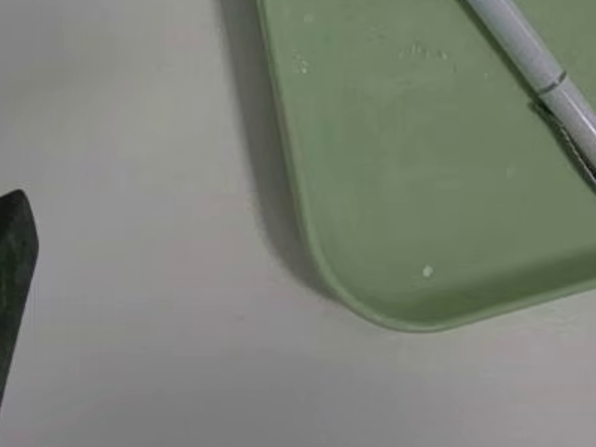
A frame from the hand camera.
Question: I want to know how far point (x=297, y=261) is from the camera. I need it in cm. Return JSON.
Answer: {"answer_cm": 24.9}

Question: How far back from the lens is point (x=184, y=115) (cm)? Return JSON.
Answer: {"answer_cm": 23.6}

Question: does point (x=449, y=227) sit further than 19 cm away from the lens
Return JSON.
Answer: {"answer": true}

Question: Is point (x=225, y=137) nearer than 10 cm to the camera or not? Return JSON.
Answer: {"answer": false}

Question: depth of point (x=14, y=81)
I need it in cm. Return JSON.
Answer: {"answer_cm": 22.4}

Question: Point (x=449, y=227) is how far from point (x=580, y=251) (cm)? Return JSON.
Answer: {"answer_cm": 4.1}

